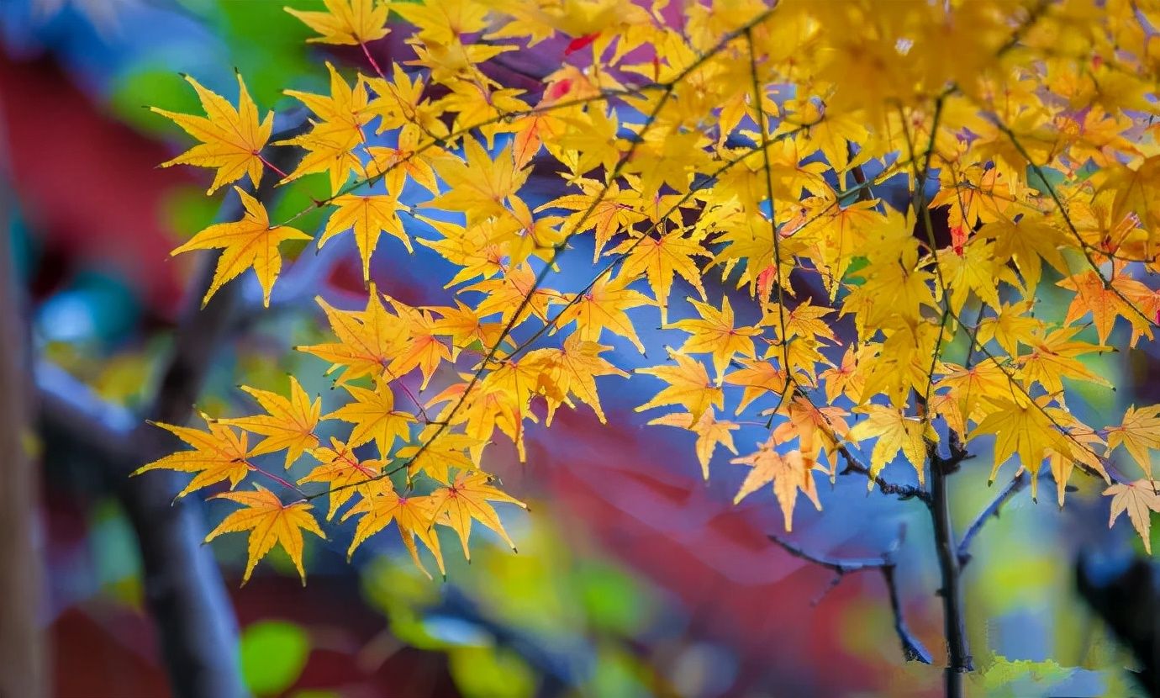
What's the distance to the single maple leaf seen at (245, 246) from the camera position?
40.3 cm
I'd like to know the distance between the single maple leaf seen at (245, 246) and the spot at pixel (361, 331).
6.5 cm
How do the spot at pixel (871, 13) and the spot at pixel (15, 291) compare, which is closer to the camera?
The spot at pixel (871, 13)
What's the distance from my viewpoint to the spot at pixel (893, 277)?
37.3 cm
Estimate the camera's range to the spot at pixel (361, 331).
42.3 cm
